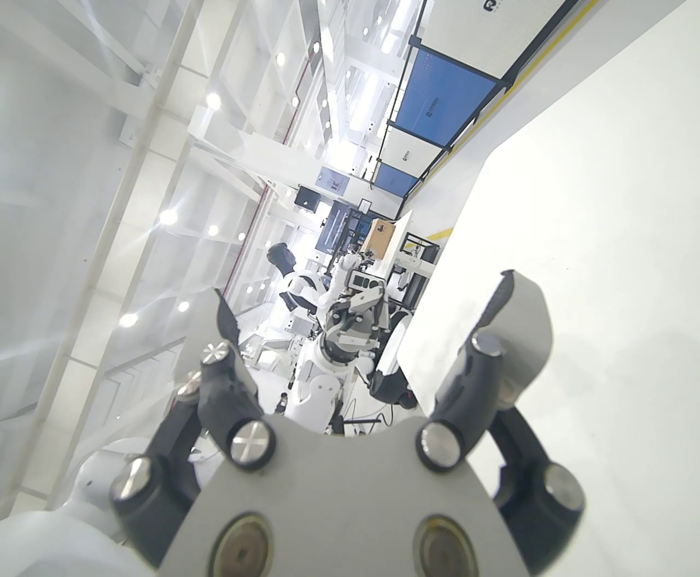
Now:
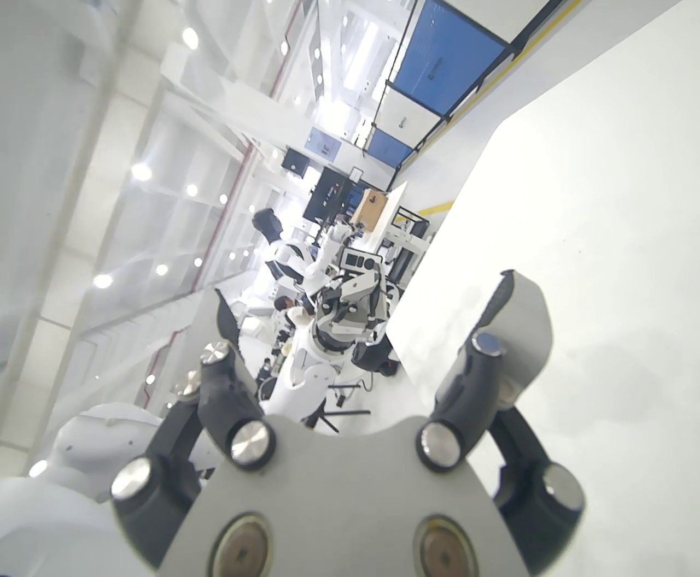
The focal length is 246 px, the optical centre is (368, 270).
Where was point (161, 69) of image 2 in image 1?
[188, 128]
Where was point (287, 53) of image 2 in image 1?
[297, 106]
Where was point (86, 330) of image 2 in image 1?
[111, 369]
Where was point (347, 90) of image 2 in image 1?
[353, 131]
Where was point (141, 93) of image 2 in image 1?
[171, 150]
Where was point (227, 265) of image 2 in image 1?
[244, 299]
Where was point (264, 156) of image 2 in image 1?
[278, 195]
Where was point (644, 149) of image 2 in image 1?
[614, 170]
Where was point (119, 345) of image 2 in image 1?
[140, 384]
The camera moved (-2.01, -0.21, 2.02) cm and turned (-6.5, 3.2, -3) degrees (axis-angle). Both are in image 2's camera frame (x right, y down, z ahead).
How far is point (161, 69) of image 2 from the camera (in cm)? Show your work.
Match in image 1: (188, 128)
Lens distortion: small
Without the rotation = (188, 128) rotated by (6.5, -3.2, 3) degrees = (159, 69)
Shift in x = 159 - 161 = -2 px, too small to triangulate
Depth by eye ≈ 248.9 cm
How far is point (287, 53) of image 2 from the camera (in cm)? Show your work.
Match in image 1: (297, 106)
Lens distortion: small
Without the rotation = (297, 106) rotated by (6.5, -3.2, 3) degrees = (285, 54)
Shift in x = 285 - 287 = -2 px, too small to triangulate
Depth by eye ≈ 412.0 cm
